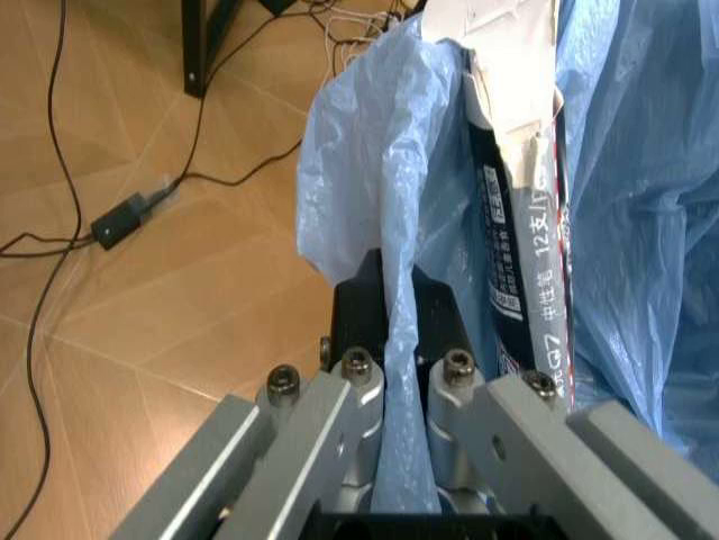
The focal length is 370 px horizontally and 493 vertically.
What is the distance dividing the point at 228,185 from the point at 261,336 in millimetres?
361

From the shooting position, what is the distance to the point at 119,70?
3.489ft

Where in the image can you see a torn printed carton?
[519, 224]

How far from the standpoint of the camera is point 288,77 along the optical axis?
4.234 feet

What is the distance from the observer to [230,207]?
1012mm

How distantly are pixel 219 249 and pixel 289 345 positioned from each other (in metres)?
0.269

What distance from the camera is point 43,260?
0.802 meters

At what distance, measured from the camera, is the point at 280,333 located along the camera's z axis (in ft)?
3.022

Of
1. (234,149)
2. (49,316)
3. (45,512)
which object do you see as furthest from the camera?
(234,149)

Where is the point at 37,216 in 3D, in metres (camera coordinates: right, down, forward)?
(-0.743, -0.094, 0.831)

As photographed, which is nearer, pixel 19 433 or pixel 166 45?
pixel 19 433

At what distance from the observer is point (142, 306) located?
2.742 feet

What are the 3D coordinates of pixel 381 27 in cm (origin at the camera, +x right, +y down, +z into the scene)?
(10.0, -78.0, 154.9)

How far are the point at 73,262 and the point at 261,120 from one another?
1.963ft

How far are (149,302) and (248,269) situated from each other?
237 millimetres

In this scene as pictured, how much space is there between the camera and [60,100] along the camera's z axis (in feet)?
3.145

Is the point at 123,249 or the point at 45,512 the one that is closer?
the point at 45,512

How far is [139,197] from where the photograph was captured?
902 mm
